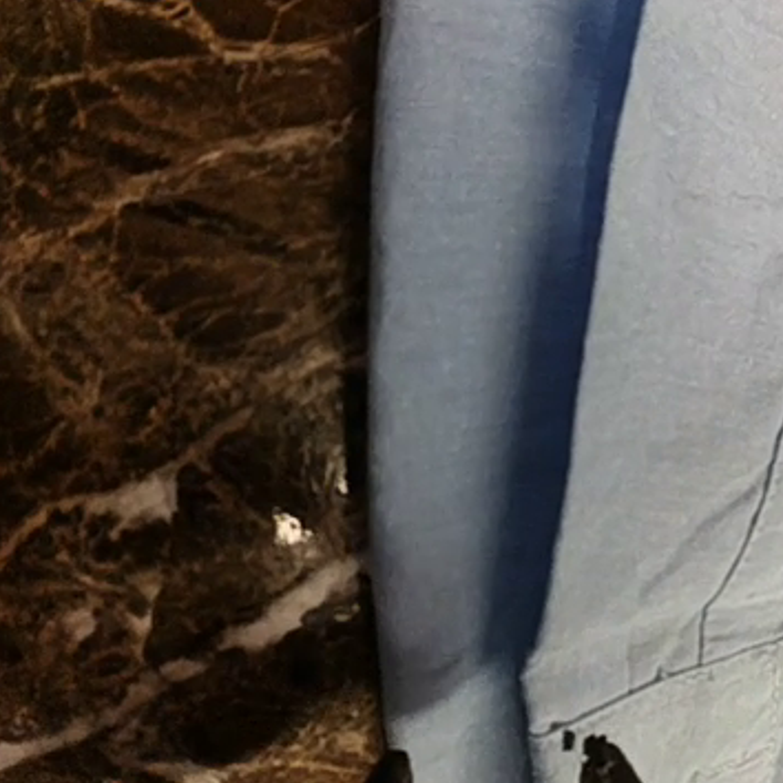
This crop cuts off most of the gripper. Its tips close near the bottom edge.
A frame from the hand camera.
[INFO] sideways and up-down fingertip shift to the blue cloth seen at (739, 164) (millimetres): right: 36, up: 73
